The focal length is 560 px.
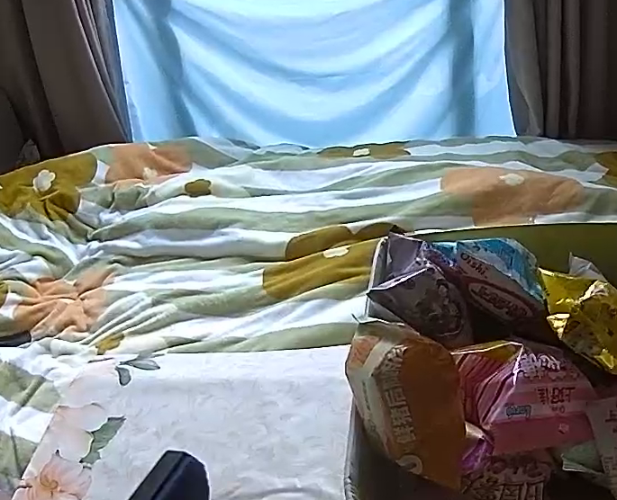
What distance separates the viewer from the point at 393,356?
320 mm

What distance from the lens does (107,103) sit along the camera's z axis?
5.199 feet

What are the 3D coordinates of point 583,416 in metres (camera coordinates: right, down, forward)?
(0.182, 0.112, 0.325)

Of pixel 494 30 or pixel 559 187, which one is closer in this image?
pixel 559 187

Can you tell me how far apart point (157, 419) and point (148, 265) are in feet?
2.136

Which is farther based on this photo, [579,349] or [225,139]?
[225,139]

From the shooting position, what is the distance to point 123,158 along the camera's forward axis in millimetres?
1450

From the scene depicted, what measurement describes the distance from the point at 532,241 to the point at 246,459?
34.4 centimetres

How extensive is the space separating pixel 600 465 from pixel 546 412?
0.176 ft

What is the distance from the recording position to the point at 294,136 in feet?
5.715

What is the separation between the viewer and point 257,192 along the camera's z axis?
128.8 cm

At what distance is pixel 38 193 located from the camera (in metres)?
1.322

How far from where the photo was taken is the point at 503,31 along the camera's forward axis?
146.8 centimetres

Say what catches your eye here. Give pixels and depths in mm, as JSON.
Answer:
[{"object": "orange bag", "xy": [416, 409], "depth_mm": 313}]

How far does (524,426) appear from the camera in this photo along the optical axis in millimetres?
319

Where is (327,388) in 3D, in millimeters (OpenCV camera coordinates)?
(17, 137, 536)

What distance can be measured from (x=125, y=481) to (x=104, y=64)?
1403mm

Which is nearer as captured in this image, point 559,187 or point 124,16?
point 559,187
